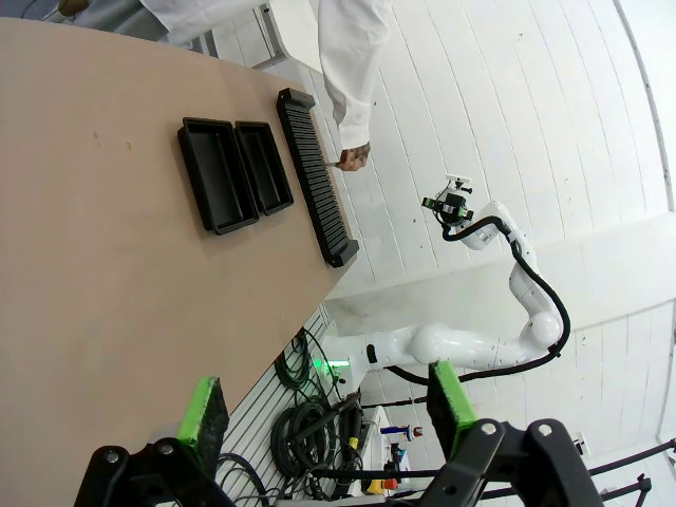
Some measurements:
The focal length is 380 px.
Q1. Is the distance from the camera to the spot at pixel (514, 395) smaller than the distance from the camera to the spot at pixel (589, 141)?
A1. No.

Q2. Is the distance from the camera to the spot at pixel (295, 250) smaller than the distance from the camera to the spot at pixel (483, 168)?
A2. Yes.

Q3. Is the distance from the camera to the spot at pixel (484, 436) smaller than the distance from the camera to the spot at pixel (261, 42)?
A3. Yes.

